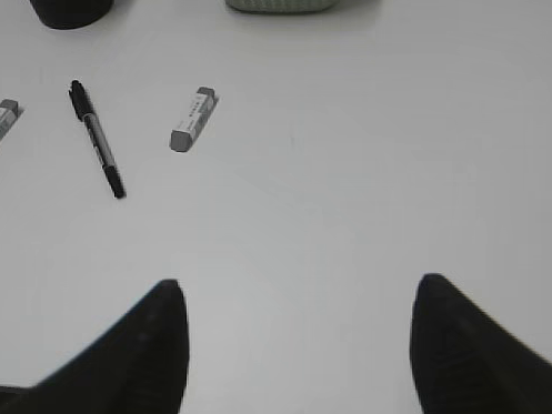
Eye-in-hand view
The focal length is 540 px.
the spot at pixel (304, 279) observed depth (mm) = 365
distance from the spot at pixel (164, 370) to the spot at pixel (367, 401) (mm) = 240
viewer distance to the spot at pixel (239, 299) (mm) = 363
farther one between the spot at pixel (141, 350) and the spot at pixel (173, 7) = spot at pixel (173, 7)
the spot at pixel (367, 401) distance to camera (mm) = 317
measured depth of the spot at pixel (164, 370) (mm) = 104
